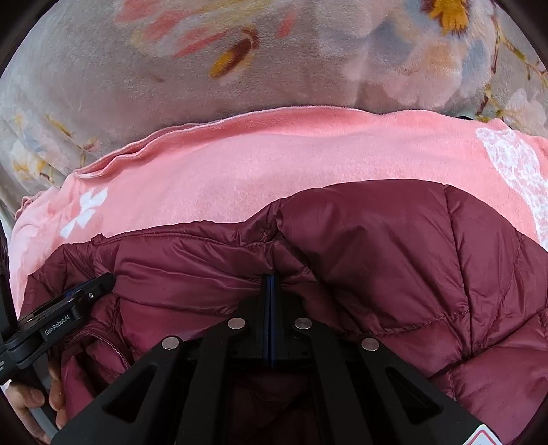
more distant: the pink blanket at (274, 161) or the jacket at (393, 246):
pink blanket
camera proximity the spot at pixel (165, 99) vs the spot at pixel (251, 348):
spot at pixel (251, 348)
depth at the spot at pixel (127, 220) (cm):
17.8
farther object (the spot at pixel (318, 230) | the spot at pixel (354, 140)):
spot at pixel (354, 140)
